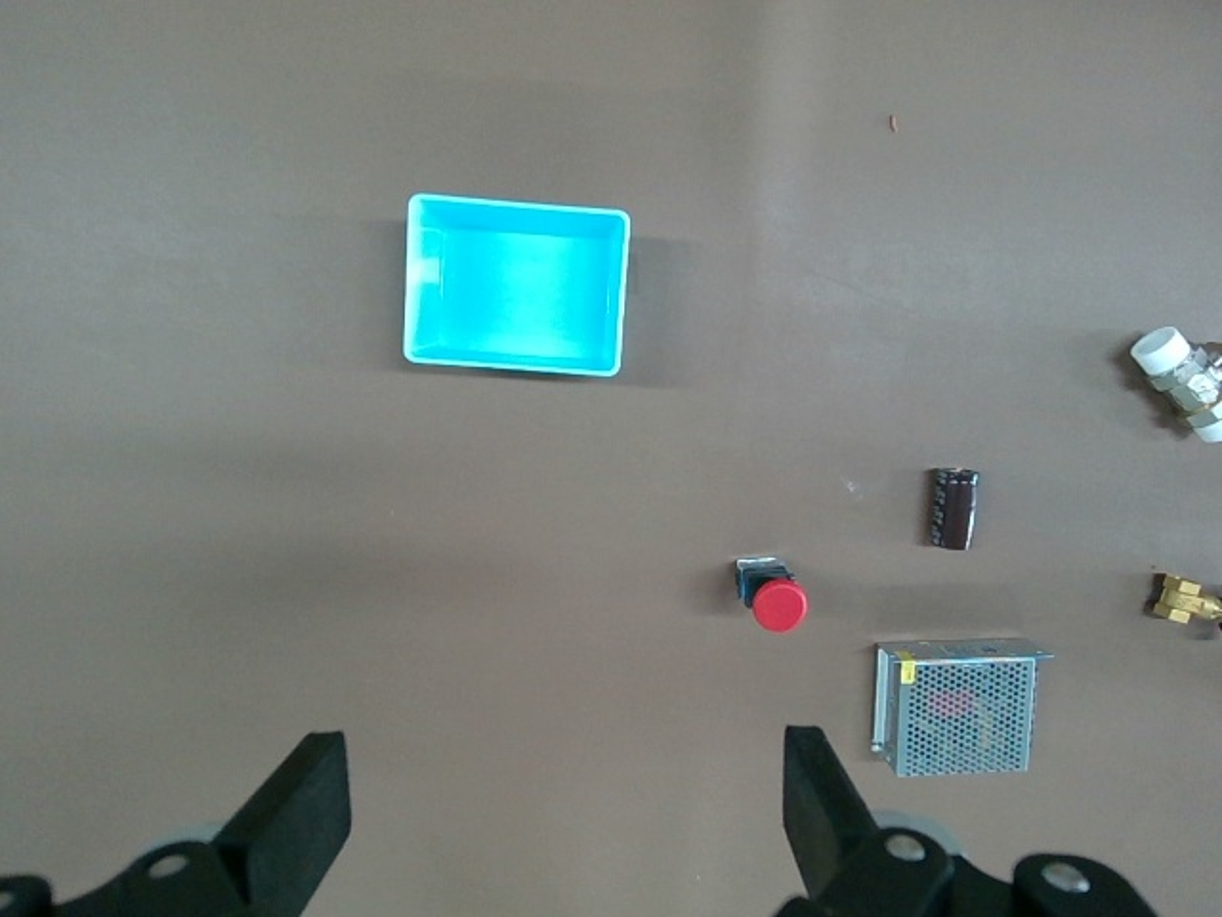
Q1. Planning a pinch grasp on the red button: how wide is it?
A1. 0.038 metres

